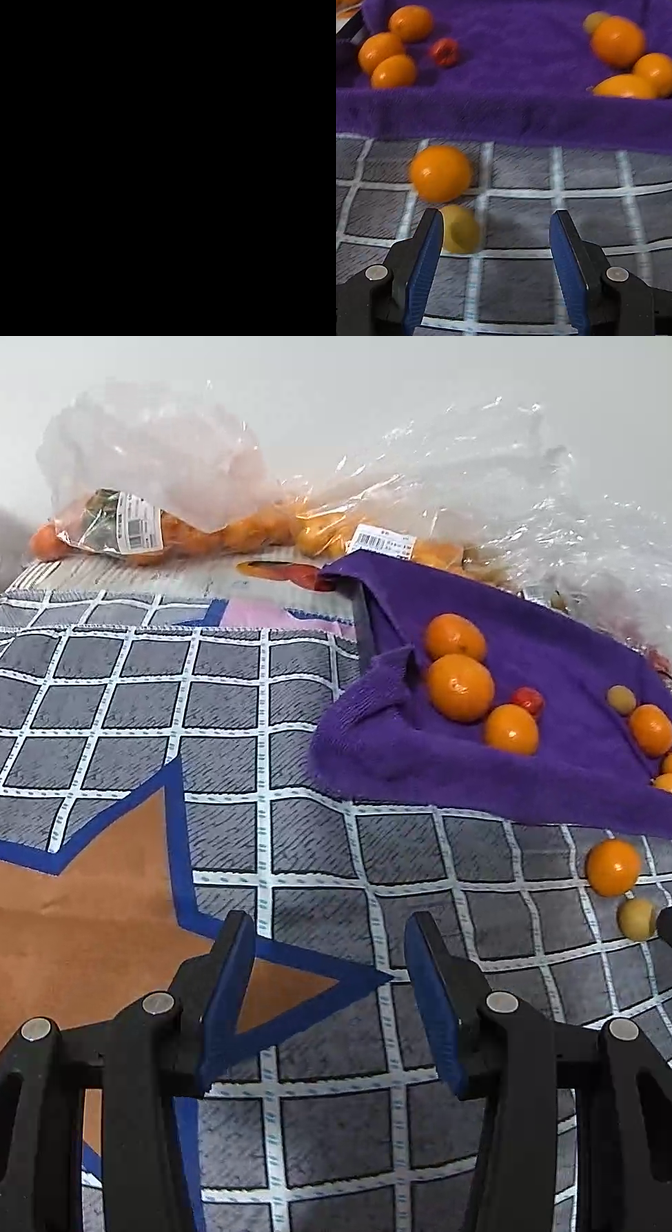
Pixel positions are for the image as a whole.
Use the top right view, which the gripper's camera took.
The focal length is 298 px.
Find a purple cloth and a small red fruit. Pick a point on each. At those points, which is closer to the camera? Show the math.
Purple cloth: pixel (514, 102), depth ≈ 16.6 cm
Small red fruit: pixel (445, 52), depth ≈ 22.7 cm
Depths: 16.6 < 22.7
Answer: purple cloth
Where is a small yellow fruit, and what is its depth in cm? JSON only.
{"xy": [460, 229], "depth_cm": 13.9}
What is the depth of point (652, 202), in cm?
15.0
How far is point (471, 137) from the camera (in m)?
0.19
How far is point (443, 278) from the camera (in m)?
0.14
